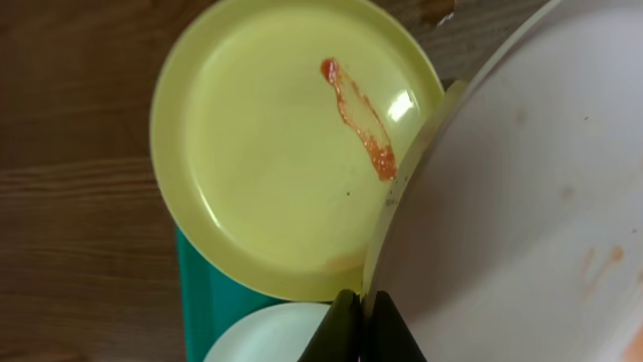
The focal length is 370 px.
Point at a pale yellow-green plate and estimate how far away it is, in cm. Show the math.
Pixel: (274, 189)
Endpoints: (160, 79), (375, 172)
Size in pixels = √((375 - 160)² + (172 - 79)²) = 234 px
Real size ≈ 15.5 cm
Depth = focal length · real size / size in pixels = 370 · 15.5 / 234 = 24.5 cm
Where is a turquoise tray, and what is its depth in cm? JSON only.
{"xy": [218, 301], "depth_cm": 26.4}
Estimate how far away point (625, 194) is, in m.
0.103
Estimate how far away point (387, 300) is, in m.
0.086
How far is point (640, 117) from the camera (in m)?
0.097
